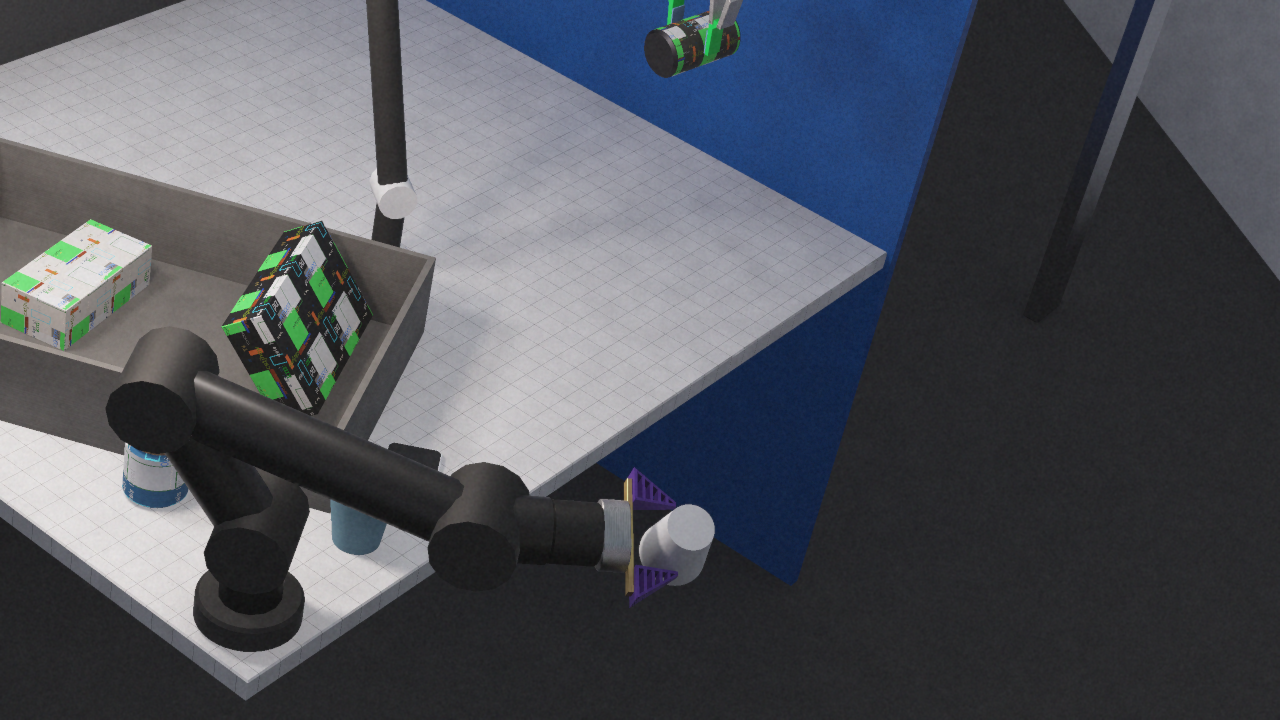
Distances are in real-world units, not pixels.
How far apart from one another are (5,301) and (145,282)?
0.648 feet

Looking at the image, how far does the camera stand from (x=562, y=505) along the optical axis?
2245 mm

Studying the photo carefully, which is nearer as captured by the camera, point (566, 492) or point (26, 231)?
point (26, 231)

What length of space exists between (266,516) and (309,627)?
0.588ft

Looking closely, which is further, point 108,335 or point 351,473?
point 108,335

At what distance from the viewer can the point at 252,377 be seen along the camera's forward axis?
104.44 inches

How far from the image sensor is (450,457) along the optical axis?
270.3cm

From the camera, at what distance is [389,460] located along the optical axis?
2.22 metres

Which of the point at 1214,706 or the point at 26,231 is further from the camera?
the point at 1214,706

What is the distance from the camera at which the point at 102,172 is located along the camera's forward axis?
2.85 m

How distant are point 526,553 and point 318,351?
58.9 centimetres

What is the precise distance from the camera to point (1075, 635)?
3.71 m

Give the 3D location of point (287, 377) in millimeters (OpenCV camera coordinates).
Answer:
(-425, 21, 2642)

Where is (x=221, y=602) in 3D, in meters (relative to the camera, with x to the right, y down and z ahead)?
(-0.453, 0.262, 2.373)

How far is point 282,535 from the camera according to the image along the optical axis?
229.9cm

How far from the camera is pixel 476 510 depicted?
7.195 ft

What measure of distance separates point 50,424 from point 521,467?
56.6 centimetres
